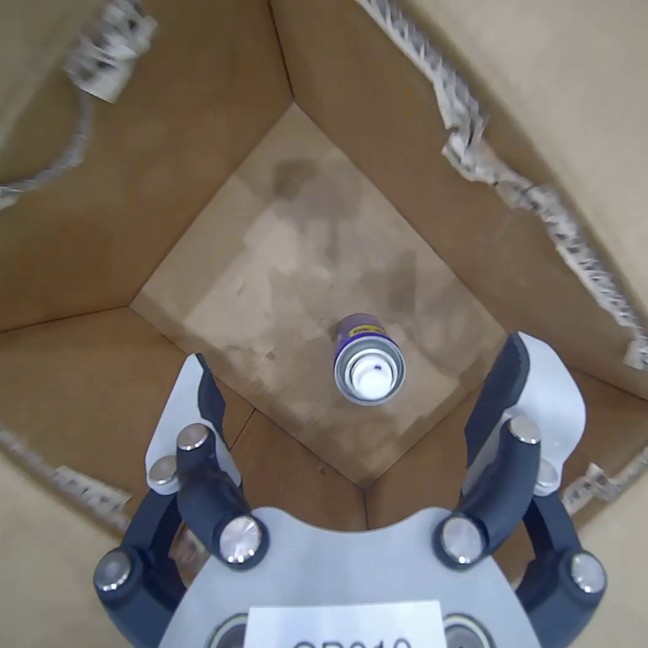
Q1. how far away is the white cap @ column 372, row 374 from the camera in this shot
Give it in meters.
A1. Close to 0.168 m.

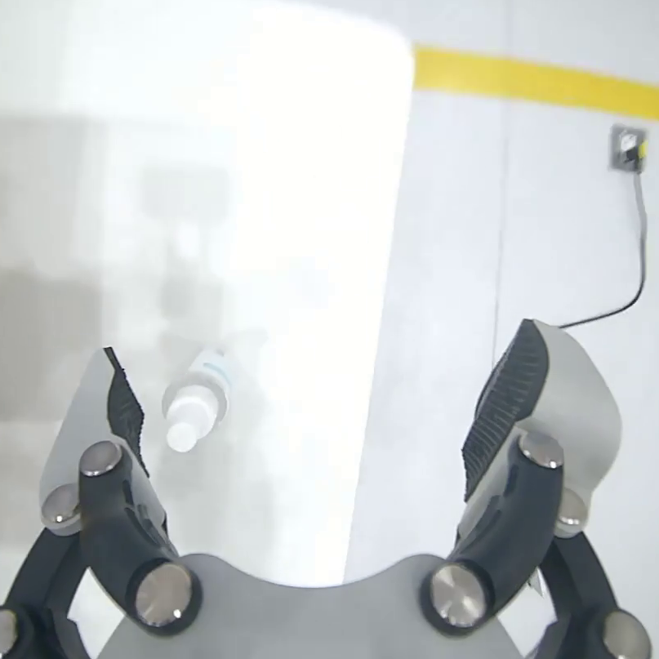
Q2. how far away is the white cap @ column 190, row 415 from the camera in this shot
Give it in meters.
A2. Close to 0.209 m.

